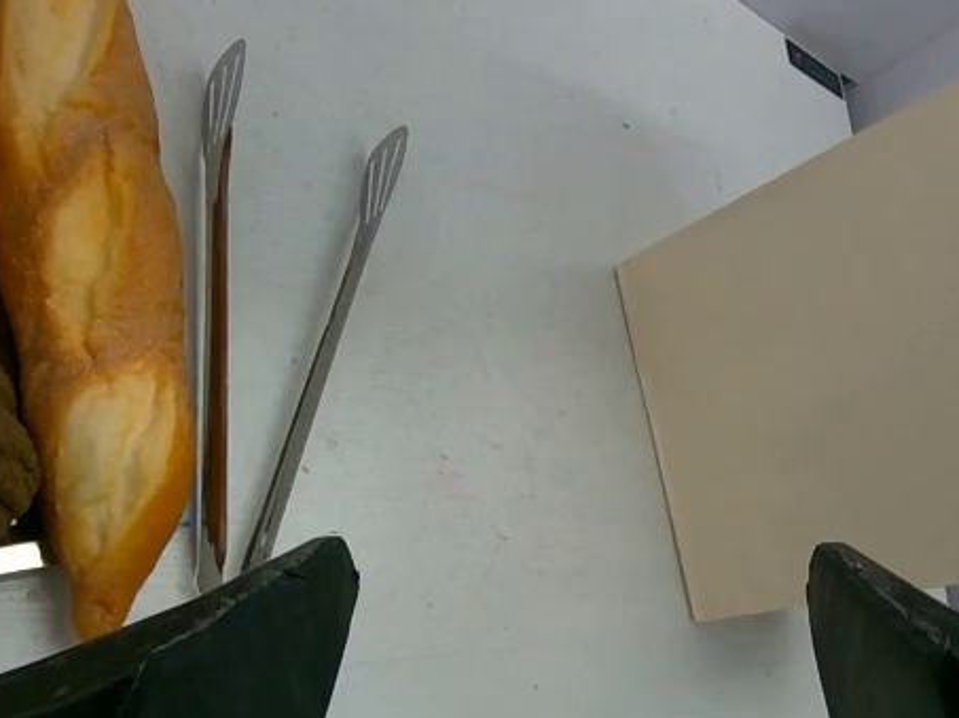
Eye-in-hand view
In terms of distance from the viewer, the paper bag at column 911, row 356 is, compared with the baguette at column 79, row 204, farther.
Left/right direction to push the baguette at column 79, row 204 to the paper bag at column 911, row 356: right.
The vertical direction in the picture that takes the baguette at column 79, row 204 to the paper bag at column 911, row 356 is down.
